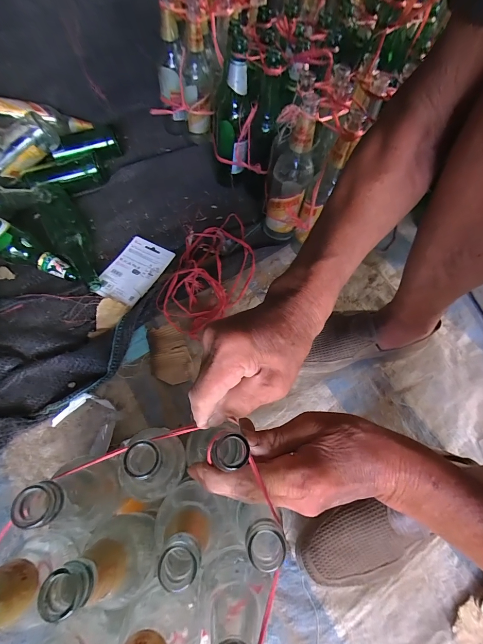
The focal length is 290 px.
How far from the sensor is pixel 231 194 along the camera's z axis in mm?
705

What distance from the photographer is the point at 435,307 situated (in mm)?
390

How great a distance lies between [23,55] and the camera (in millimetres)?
654

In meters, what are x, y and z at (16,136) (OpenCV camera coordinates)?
(-0.518, -0.426, 0.660)

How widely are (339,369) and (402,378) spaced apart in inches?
4.42

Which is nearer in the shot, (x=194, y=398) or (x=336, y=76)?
(x=194, y=398)

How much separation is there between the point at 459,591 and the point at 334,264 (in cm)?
47.4

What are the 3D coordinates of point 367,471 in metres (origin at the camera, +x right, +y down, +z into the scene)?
(0.098, 0.115, 0.221)

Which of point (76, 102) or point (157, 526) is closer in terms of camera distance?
point (157, 526)

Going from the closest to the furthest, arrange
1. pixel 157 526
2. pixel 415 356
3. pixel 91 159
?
pixel 157 526, pixel 415 356, pixel 91 159

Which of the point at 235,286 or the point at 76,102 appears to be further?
the point at 76,102

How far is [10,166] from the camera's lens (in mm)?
643

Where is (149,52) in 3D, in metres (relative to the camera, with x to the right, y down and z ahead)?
(-0.236, -0.693, 0.737)

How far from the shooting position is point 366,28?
602 mm

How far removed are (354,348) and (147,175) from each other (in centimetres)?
63.3

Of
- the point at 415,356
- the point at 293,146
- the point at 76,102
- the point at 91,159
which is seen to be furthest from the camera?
the point at 76,102

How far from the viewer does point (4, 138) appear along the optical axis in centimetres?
65.6

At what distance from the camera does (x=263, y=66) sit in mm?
496

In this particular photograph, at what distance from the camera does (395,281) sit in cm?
60.5

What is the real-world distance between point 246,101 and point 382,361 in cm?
56.1

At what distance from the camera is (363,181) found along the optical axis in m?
0.27

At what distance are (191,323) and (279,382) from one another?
1.069 ft

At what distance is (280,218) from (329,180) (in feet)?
0.40
